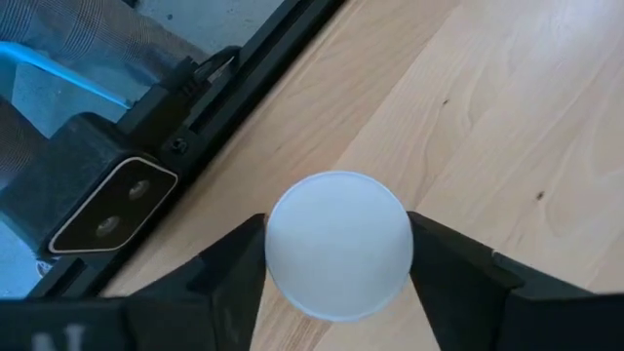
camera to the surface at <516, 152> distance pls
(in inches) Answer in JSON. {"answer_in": 6.7}
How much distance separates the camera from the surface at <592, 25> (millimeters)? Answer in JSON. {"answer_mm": 180}
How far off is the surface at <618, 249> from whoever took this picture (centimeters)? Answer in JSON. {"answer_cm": 16.3}
